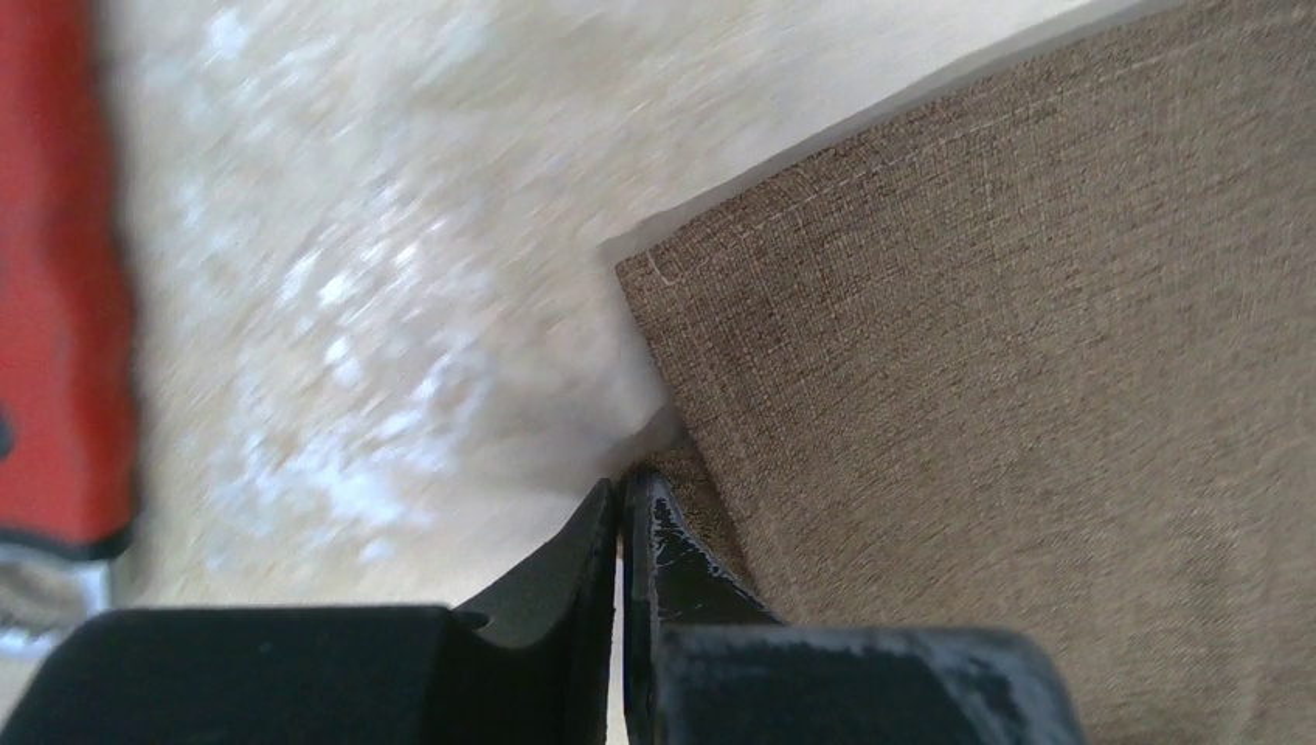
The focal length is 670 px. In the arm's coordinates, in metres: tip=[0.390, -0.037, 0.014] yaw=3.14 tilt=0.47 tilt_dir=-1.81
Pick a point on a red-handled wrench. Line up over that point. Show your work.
Red-handled wrench: pixel (65, 303)
Going straight down, the gripper lands at: (632, 488)
Offset right in the picture ~ -0.093 m
Offset up in the picture ~ 0.049 m
Picture right, in the arm's axes = (cos(yaw), sin(yaw)) = (cos(3.14), sin(3.14)) = (-1.000, 0.002)
Picture up, in the arm's axes = (-sin(yaw), cos(yaw)) = (-0.002, -1.000)
Move = offset right * picture right + offset up * picture up = -0.093 * (-1.000, 0.002) + 0.049 * (-0.002, -1.000) = (0.093, -0.049) m
Target = tip + move = (0.390, -0.037) + (0.093, -0.049) = (0.483, -0.086) m
Distance to move = sqrt(0.093**2 + (-0.049)**2) = 0.105 m
Lined up before the move (within 0.02 m)? 0.105 >= 0.02, so no
